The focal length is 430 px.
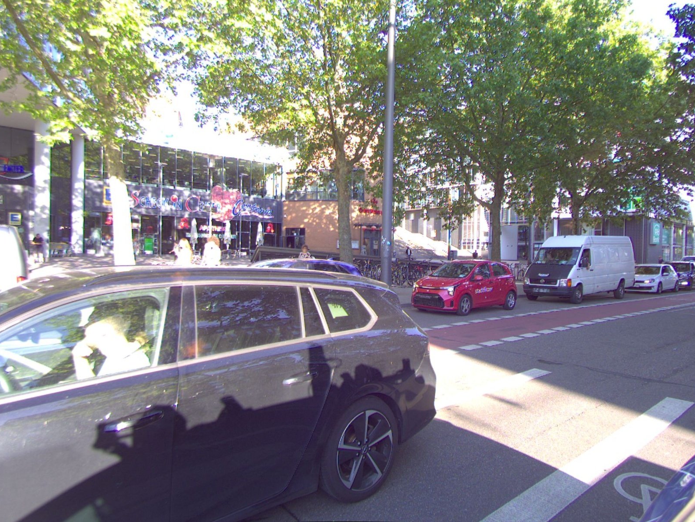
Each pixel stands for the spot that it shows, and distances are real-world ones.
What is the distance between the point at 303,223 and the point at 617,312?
35.9 m

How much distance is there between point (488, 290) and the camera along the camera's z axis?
12219mm

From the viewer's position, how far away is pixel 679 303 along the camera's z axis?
1504 cm

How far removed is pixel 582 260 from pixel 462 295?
6.76 metres

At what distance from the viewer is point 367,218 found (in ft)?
150

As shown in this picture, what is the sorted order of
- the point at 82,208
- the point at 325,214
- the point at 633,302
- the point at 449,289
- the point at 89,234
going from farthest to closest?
1. the point at 325,214
2. the point at 89,234
3. the point at 82,208
4. the point at 633,302
5. the point at 449,289

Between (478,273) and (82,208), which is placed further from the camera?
(82,208)

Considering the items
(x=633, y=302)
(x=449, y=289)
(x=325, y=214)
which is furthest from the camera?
(x=325, y=214)

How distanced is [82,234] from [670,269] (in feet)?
131

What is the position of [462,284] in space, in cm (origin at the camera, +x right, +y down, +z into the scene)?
(308, 61, 1154)

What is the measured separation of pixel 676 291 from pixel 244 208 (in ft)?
116

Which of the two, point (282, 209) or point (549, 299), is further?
point (282, 209)

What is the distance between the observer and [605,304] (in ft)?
47.4

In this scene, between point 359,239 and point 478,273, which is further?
point 359,239

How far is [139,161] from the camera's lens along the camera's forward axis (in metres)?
46.5

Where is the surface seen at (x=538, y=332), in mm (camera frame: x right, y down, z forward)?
(3927, 1413, 8900)

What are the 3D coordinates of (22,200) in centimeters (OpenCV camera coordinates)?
(-2159, -384, 2857)

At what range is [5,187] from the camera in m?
28.3

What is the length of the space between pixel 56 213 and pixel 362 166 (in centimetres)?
2845

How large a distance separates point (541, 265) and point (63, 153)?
40.0 metres

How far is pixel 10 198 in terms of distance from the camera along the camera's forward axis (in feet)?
93.0

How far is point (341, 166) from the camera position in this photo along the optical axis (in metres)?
18.6

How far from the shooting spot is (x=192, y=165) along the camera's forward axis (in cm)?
4862
